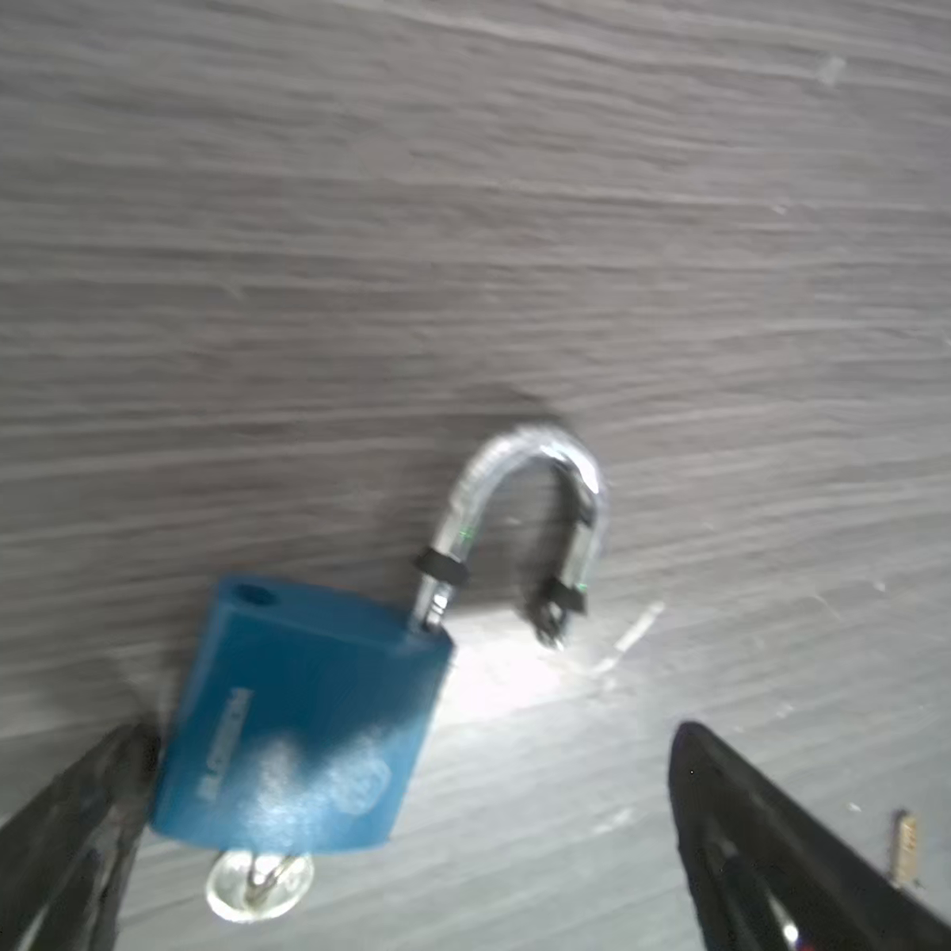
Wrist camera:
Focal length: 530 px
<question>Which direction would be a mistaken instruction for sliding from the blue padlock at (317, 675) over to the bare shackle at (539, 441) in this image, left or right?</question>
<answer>left</answer>
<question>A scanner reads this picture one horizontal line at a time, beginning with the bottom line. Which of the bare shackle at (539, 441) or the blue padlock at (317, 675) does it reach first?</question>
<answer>the blue padlock</answer>
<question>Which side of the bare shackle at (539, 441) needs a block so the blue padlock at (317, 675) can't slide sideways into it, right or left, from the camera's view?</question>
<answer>left</answer>
